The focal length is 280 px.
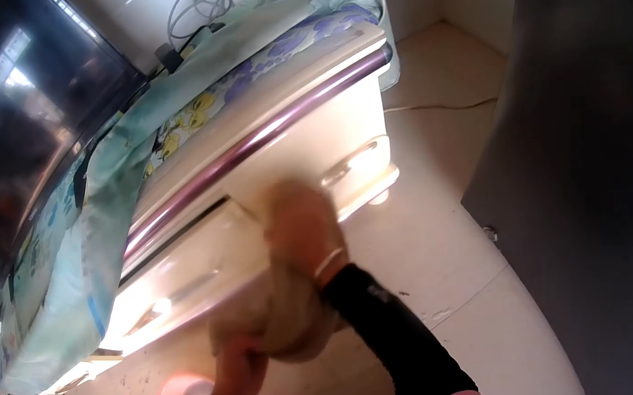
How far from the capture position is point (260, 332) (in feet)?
0.949

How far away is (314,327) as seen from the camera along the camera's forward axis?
1.032ft

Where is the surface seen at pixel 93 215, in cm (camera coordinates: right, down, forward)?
(-29.4, 2.0, 28.6)

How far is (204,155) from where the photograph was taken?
0.304m

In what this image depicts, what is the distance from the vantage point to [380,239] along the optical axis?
65.7 cm

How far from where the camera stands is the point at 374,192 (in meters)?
0.598

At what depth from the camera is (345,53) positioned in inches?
12.05

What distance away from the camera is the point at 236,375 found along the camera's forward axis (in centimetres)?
26.0

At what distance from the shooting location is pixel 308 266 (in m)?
0.357

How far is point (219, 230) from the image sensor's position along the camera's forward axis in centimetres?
47.2
